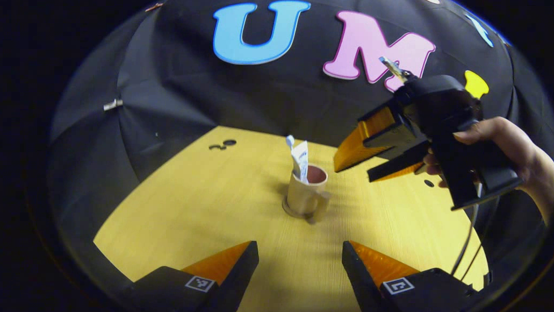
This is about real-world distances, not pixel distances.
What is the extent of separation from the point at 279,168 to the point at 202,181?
23.1cm

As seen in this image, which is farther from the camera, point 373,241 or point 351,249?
point 373,241

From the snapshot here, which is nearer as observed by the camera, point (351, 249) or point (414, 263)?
point (351, 249)

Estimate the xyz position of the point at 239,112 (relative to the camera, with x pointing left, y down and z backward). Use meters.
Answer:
(0.148, -0.194, -0.642)

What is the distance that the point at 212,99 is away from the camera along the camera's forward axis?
23.57 inches

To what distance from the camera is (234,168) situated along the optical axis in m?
0.49

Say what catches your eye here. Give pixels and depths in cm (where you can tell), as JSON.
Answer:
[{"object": "toothbrush", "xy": [290, 143]}, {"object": "desk", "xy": [201, 208], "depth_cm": 34.6}, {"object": "cup", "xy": [307, 192], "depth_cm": 32.5}, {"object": "round coaster", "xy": [288, 210], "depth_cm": 36.8}]

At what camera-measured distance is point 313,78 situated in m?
0.50

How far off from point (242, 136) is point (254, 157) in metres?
0.17

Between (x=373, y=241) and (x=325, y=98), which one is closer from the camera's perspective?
(x=373, y=241)

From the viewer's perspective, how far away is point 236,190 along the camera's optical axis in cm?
41.3

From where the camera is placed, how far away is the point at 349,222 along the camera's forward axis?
343 mm

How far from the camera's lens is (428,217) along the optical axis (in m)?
0.35

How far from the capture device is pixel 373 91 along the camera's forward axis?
0.47 m

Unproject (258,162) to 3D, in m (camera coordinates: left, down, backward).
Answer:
(0.057, 0.021, -0.534)

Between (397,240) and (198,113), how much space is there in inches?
31.99

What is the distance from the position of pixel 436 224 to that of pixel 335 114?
0.56m

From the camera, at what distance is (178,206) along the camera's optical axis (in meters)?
0.34
